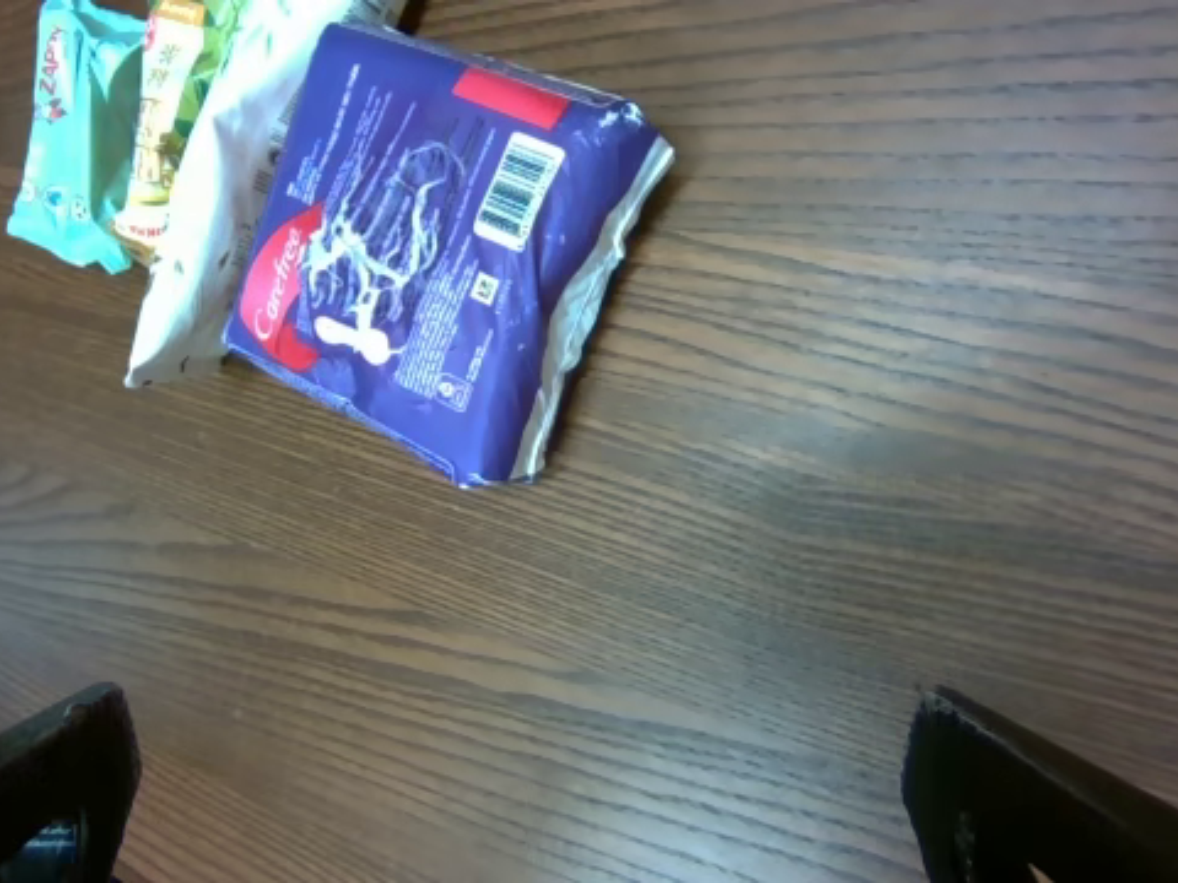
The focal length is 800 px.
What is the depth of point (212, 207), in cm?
29.5
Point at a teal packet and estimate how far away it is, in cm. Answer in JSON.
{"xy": [89, 38], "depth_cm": 35.2}
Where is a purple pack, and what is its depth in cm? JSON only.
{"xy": [469, 170], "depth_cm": 24.6}
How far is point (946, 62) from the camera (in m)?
0.24
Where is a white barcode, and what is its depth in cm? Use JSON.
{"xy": [531, 158], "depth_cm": 23.8}
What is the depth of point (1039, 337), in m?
0.23
